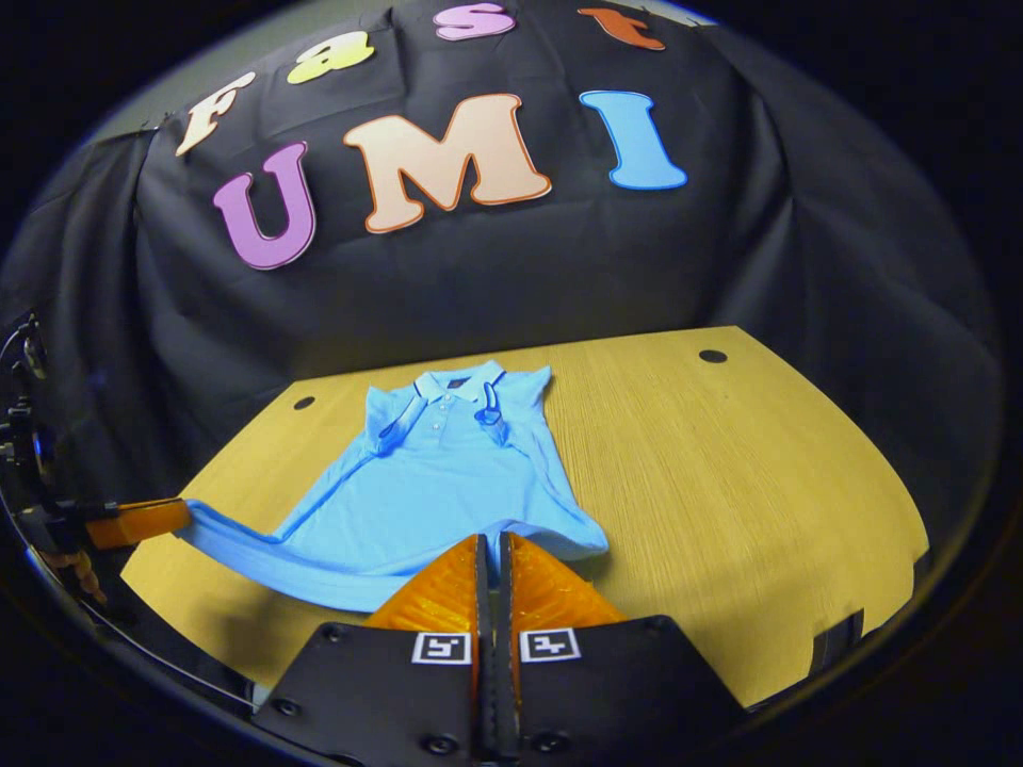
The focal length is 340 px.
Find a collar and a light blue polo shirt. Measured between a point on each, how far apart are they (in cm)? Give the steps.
Collar: at (431, 385), depth ≈ 63.4 cm
Light blue polo shirt: at (444, 475), depth ≈ 41.3 cm
Difference in the image plane ≈ 14.5 cm
Depth difference = 63.4 - 41.3 = 22.1 cm
Straight-line distance = √(difference in the image plane² + depth difference²) = √(14.5² + 22.1²) = 26.4 cm
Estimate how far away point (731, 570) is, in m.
0.21
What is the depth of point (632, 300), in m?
0.64
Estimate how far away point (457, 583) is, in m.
0.10
